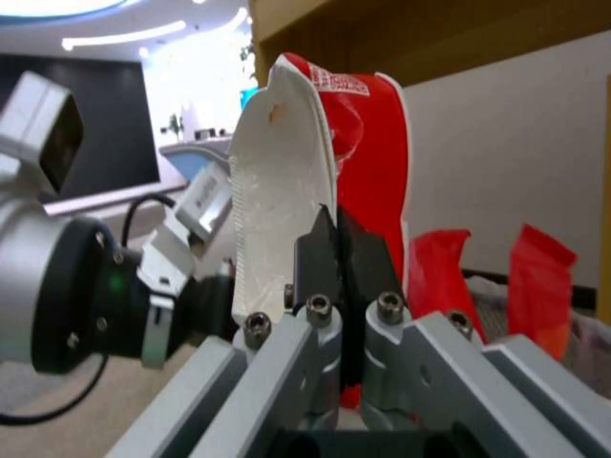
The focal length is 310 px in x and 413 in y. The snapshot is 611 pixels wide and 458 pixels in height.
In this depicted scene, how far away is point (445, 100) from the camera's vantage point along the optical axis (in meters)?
1.164

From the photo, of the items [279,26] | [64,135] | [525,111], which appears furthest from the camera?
[525,111]

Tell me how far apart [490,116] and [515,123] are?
80 millimetres

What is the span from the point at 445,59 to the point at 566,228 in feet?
1.923

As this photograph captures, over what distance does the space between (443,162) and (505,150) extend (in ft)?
0.687

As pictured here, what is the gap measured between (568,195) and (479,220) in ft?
0.876

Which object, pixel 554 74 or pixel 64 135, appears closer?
pixel 64 135

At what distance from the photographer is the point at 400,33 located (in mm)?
919

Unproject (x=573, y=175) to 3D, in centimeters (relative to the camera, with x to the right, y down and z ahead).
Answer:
(82.9, -12.4, 95.5)

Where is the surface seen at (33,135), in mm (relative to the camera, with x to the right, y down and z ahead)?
(-147, -38, 167)

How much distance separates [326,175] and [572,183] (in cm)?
115.4

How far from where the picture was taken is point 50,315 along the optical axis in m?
0.146

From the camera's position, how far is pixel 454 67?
84.4cm

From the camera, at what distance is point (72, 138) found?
0.195 metres

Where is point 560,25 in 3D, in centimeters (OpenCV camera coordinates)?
(56.1, -33.7, 68.0)

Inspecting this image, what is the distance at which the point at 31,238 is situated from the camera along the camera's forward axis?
0.480 ft

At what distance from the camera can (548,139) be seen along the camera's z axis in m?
0.980

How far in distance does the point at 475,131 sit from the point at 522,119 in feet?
0.478

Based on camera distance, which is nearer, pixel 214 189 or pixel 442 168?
pixel 214 189

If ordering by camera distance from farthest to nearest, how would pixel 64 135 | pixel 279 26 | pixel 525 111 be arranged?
pixel 525 111 → pixel 279 26 → pixel 64 135

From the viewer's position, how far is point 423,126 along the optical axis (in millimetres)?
1238

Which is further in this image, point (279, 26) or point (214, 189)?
point (279, 26)

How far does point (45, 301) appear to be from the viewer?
14.5 centimetres
